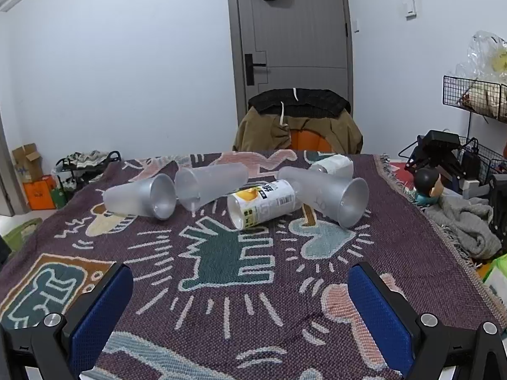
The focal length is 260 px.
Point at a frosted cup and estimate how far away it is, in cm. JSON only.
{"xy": [197, 185], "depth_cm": 47.4}
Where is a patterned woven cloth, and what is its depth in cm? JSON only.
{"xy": [232, 315], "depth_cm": 27.4}
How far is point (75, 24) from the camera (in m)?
1.507
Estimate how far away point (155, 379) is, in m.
0.197
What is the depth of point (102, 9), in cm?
147.0
